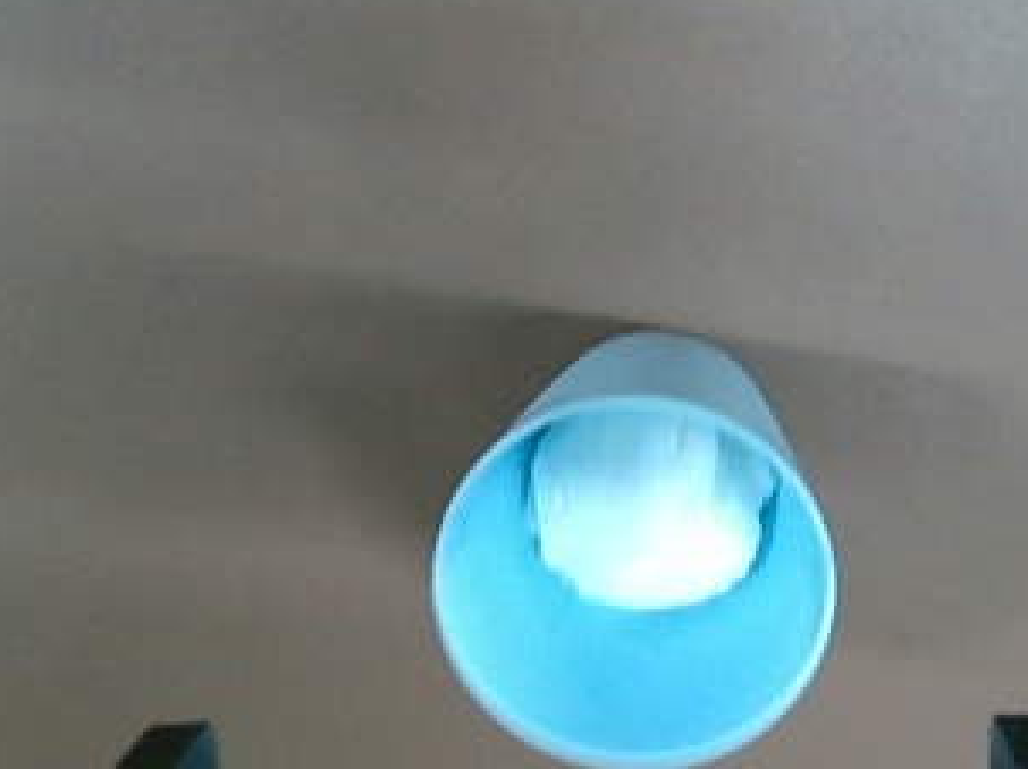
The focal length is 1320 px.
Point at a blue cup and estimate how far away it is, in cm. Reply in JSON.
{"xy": [624, 692], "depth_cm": 27.2}
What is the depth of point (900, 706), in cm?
33.6
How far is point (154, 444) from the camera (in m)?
0.329
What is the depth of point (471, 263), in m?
0.315
